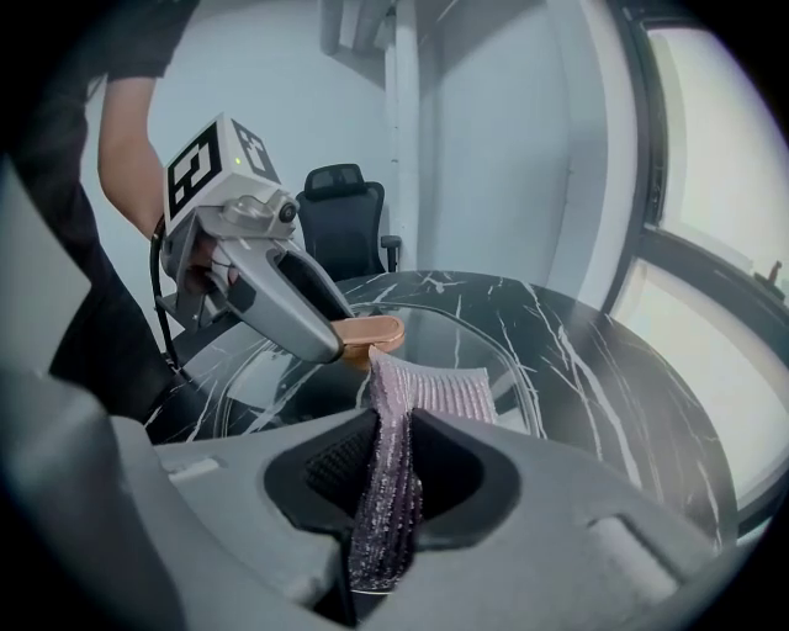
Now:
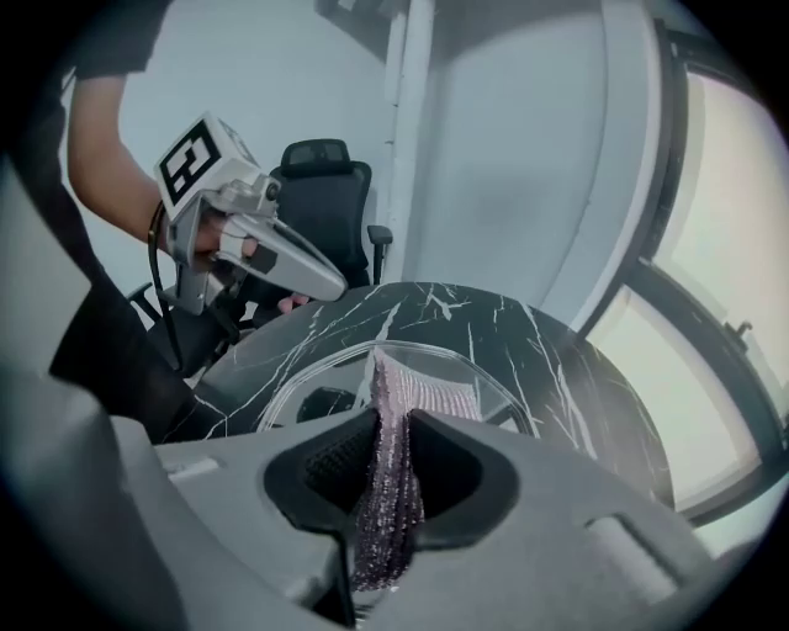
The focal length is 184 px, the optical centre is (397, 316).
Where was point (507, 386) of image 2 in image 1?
[493, 339]
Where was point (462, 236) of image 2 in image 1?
[468, 235]
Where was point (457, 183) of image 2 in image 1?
[458, 187]
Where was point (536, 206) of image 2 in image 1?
[526, 190]
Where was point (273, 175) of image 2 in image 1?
[296, 197]
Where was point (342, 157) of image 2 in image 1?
[357, 179]
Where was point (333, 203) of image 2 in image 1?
[351, 220]
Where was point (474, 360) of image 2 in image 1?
[459, 319]
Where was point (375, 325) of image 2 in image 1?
[370, 297]
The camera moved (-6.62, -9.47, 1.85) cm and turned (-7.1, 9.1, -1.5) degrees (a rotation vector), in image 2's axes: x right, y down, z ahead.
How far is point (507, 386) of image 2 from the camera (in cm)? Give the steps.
Match in image 1: (493, 339)
Lens distortion: too large to triangulate
Estimated depth ≈ 23.1 cm
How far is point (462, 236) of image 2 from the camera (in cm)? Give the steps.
Match in image 1: (468, 235)
Lens distortion: small
With the camera's turn undone = (468, 235) rotated by (7.1, -9.1, 1.5) degrees = (442, 213)
Disparity in y = 213 − 236 = -23 px
Pixels from centre = 213 − 316 = -103 px
Depth = (focal length × move down − pixels from centre × move ahead) / disparity = (184 × (-9.47) − (-103) × 1.85) / (-23) = (-1742.48 − (-190.55)) / (-23) = -1551.93 / (-23) = 67.5 cm
